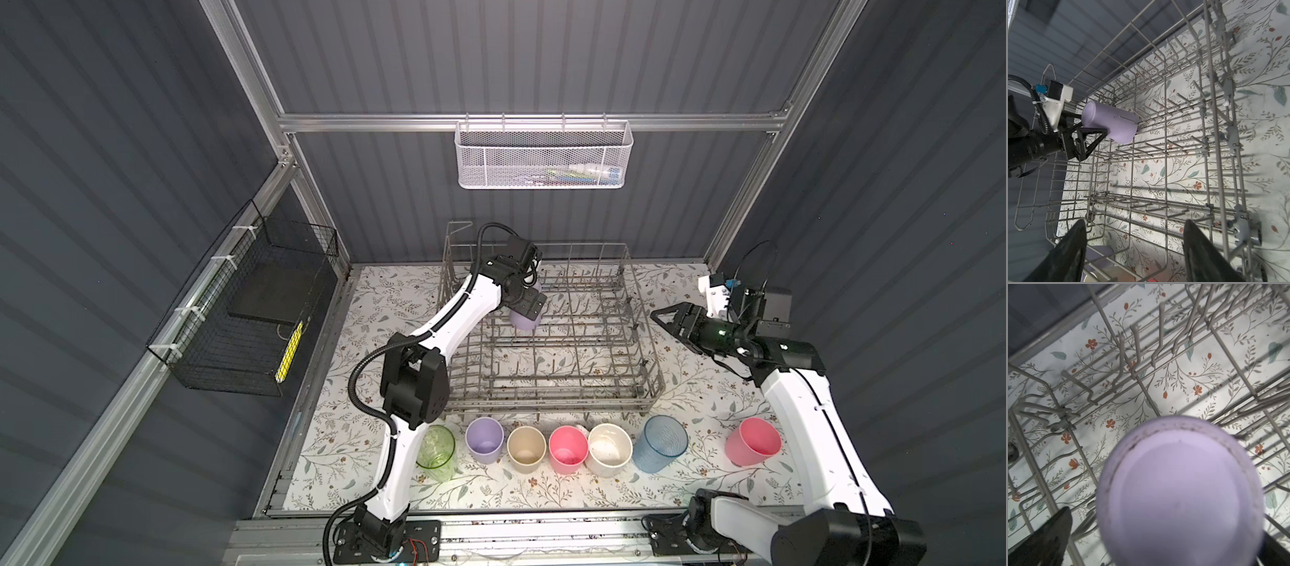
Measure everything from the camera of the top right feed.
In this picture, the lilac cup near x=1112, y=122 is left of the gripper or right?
left

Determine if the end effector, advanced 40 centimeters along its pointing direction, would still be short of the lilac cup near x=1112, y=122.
No

